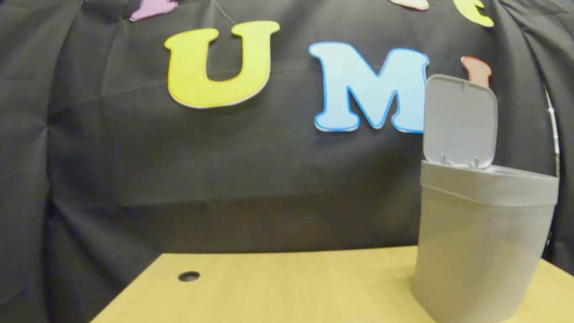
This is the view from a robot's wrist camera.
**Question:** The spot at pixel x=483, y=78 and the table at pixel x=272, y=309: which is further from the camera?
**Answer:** The spot at pixel x=483, y=78

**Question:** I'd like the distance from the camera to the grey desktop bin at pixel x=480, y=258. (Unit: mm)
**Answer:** 290 mm

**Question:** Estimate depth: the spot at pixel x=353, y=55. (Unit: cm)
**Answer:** 77.2 cm

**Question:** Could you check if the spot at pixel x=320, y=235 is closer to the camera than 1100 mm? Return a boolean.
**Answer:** True

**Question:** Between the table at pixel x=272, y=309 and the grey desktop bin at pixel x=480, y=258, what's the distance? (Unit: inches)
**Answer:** 15.2 in

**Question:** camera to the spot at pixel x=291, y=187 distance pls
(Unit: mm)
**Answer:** 769 mm

